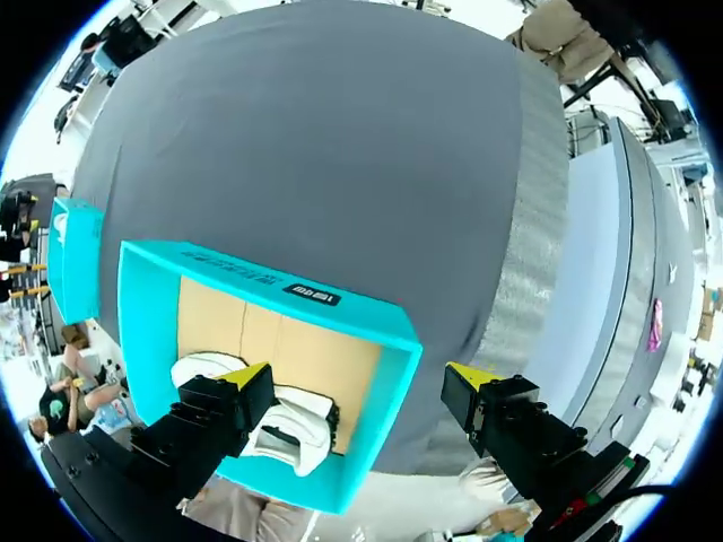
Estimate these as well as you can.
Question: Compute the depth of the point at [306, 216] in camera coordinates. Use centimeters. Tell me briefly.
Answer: Close to 31.2 cm.

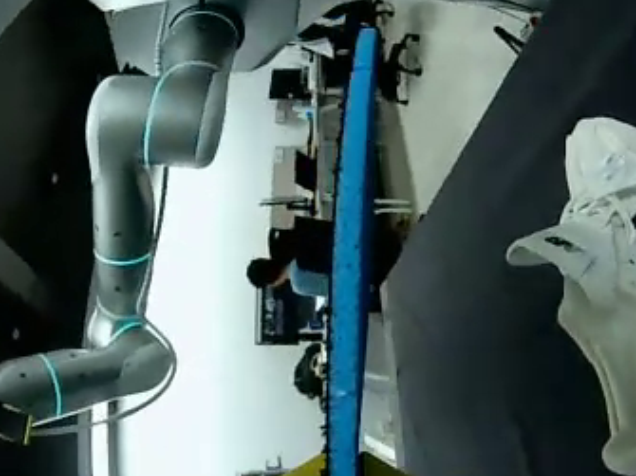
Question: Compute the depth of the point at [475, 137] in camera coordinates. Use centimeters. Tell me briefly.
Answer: Close to 58.0 cm.

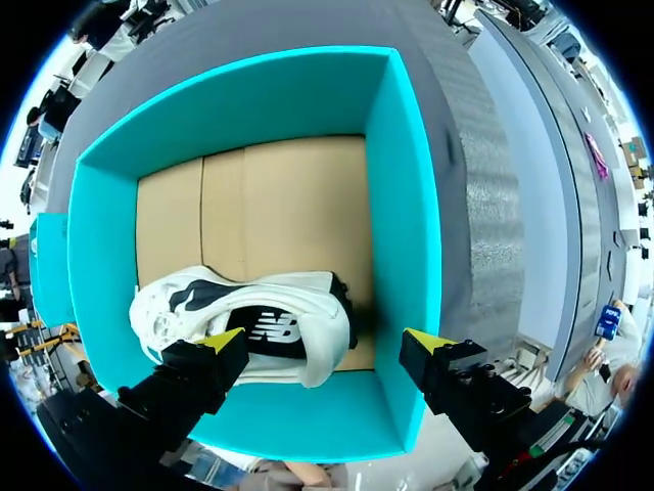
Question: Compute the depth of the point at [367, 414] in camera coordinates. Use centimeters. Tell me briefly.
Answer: Close to 15.3 cm.

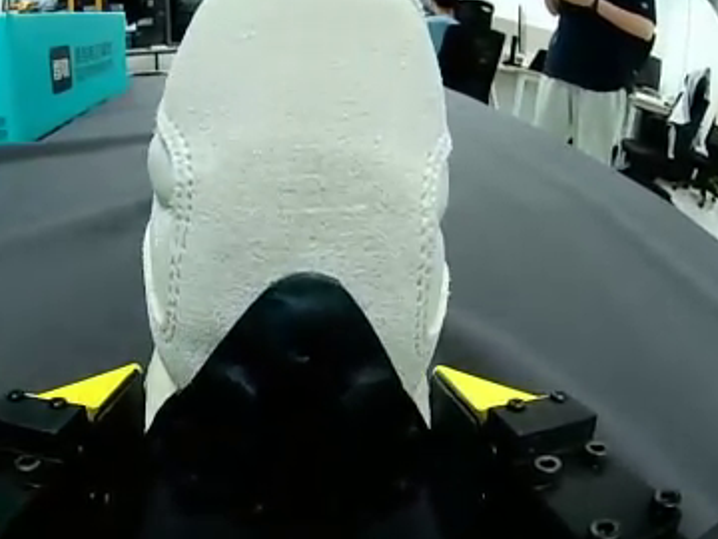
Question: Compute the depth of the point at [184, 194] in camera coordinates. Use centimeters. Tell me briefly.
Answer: Close to 7.2 cm.

